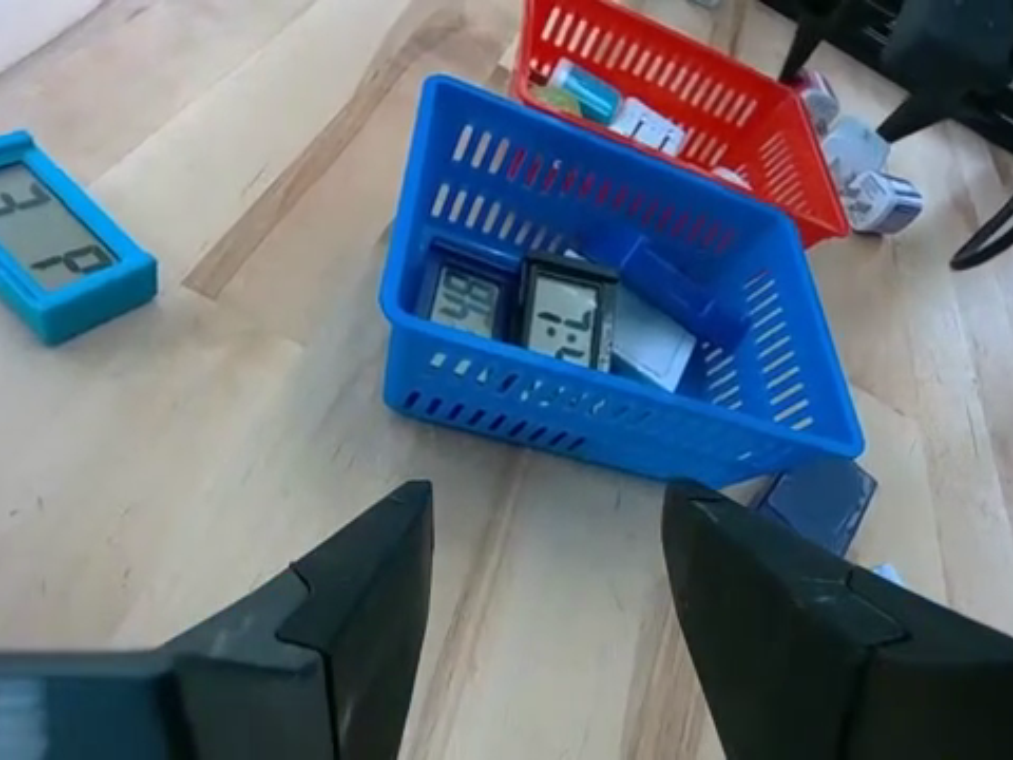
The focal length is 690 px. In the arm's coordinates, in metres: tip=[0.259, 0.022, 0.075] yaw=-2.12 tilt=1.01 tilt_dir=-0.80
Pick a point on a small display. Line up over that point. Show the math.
Small display: pixel (51, 243)
Spot straight below the gripper: (402, 649)
Error right in the picture ≈ -0.114 m
Error up in the picture ≈ 0.097 m
Picture right, in the arm's axes = (cos(yaw), sin(yaw)) = (cos(-2.12), sin(-2.12)) = (-0.522, -0.853)
Picture up, in the arm's axes = (-sin(yaw), cos(yaw)) = (0.853, -0.522)
Move = error right × picture right + error up × picture up = -0.114 × (-0.522, -0.853) + 0.097 × (0.853, -0.522) = (0.142, 0.047) m
Goal = tip + move = (0.259, 0.022) + (0.142, 0.047) = (0.401, 0.069) m
Distance to move = √(0.142² + 0.047²) = 0.150 m
Lined up before moving (within 0.02 m)? 0.150 ≥ 0.02, so no
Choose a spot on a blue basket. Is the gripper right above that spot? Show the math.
Blue basket: pixel (520, 182)
Spot straight below the gripper: (402, 649)
Error right in the picture ≈ 0.024 m
Error up in the picture ≈ 0.165 m
Picture right, in the arm's axes = (cos(yaw), sin(yaw)) = (cos(-2.12), sin(-2.12)) = (-0.522, -0.853)
Picture up, in the arm's axes = (-sin(yaw), cos(yaw)) = (0.853, -0.522)
Move = error right × picture right + error up × picture up = 0.024 × (-0.522, -0.853) + 0.165 × (0.853, -0.522) = (0.128, -0.107) m
Goal = tip + move = (0.259, 0.022) + (0.128, -0.107) = (0.387, -0.085) m
Distance to move = √(0.128² + (-0.107)²) = 0.167 m
Lined up (within 0.02 m)? 0.167 ≥ 0.02, so no
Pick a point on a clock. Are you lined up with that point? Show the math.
Clock: pixel (1, 201)
Spot straight below the gripper: (402, 649)
Error right in the picture ≈ -0.131 m
Error up in the picture ≈ 0.107 m
Picture right, in the arm's axes = (cos(yaw), sin(yaw)) = (cos(-2.12), sin(-2.12)) = (-0.522, -0.853)
Picture up, in the arm's axes = (-sin(yaw), cos(yaw)) = (0.853, -0.522)
Move = error right × picture right + error up × picture up = -0.131 × (-0.522, -0.853) + 0.107 × (0.853, -0.522) = (0.160, 0.056) m
Goal = tip + move = (0.259, 0.022) + (0.160, 0.056) = (0.419, 0.078) m
Distance to move = √(0.160² + 0.056²) = 0.170 m
Lined up (within 0.02 m)? 0.170 ≥ 0.02, so no
